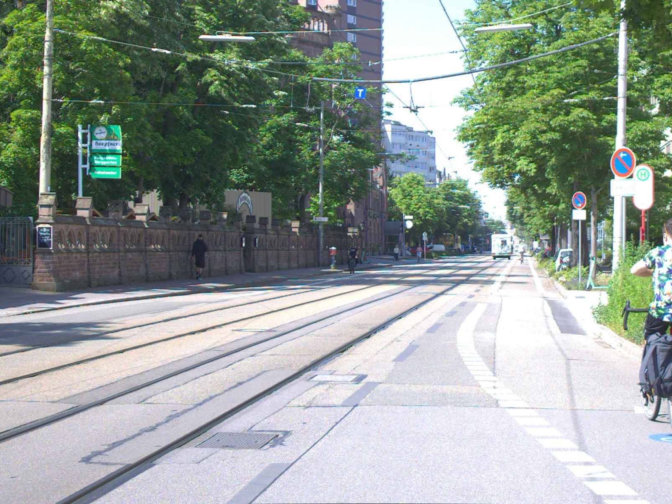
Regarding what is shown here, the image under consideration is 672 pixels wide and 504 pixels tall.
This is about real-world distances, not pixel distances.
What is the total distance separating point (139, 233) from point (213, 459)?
1604 inches

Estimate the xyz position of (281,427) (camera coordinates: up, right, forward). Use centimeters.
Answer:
(-145, -46, 1199)

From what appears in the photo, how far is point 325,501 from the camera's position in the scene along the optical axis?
27.4 feet

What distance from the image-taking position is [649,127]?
4854cm

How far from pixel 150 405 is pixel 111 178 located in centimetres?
4391

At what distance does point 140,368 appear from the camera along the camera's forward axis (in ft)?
56.9

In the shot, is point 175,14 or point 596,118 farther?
point 175,14

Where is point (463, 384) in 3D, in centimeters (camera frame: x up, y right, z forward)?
(-143, 138, 1564)

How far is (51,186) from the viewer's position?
4774cm

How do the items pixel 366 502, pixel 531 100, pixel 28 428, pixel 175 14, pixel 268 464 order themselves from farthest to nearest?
pixel 175 14
pixel 531 100
pixel 28 428
pixel 268 464
pixel 366 502

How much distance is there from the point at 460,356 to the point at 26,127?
3809 centimetres

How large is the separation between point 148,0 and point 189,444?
141 ft

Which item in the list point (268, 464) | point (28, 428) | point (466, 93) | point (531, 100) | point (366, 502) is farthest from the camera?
point (466, 93)

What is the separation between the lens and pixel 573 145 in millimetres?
49741

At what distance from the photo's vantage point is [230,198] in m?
75.3

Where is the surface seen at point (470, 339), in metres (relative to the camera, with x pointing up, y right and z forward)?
(-1.37, 2.11, 22.52)

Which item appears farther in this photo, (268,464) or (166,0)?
(166,0)

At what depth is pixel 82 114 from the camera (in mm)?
54061

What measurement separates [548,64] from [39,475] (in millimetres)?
42928

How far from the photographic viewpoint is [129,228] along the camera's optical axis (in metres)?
49.0

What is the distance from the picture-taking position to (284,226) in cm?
7900

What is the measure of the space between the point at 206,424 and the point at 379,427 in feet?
4.95

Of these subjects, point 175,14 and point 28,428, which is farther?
point 175,14
